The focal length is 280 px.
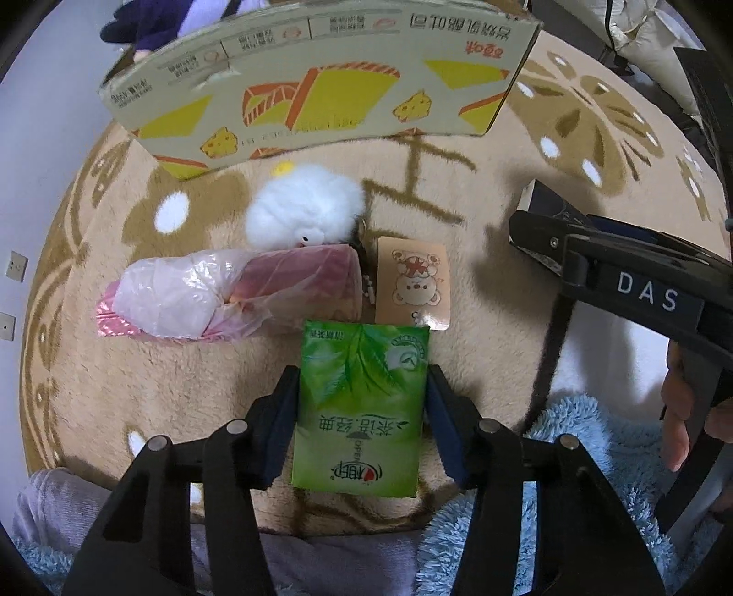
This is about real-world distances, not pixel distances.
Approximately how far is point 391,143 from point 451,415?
0.172 m

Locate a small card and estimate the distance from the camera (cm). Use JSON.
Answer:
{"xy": [412, 282], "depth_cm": 14.8}

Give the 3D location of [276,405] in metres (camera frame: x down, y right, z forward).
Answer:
(0.035, -0.029, 0.087)

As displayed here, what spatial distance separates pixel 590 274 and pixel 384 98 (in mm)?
145

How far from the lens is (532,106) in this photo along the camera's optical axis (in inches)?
7.26

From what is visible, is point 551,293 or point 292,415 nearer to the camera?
point 292,415

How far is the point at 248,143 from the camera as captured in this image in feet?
0.508

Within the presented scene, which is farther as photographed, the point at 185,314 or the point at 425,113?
the point at 425,113

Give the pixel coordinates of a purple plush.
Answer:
(137,23)

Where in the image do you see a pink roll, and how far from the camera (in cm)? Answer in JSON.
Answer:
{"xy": [228, 293], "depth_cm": 10.5}

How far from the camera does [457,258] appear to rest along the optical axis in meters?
0.156

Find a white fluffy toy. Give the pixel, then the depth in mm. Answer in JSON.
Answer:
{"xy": [304, 212], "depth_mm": 116}

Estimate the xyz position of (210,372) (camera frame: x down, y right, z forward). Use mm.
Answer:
(42, -86, 140)

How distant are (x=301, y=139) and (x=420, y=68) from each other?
90 mm

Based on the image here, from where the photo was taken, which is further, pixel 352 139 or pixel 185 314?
pixel 352 139

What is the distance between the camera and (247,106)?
0.404ft

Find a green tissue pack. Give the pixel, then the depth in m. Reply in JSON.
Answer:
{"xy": [361, 407], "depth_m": 0.103}

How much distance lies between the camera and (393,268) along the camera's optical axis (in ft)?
0.489

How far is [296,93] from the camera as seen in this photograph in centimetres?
12.3

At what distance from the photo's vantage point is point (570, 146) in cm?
17.7

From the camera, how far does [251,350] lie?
143 millimetres

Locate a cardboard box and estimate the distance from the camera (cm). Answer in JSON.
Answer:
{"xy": [320, 82], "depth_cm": 11.8}

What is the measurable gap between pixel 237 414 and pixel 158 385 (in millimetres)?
59
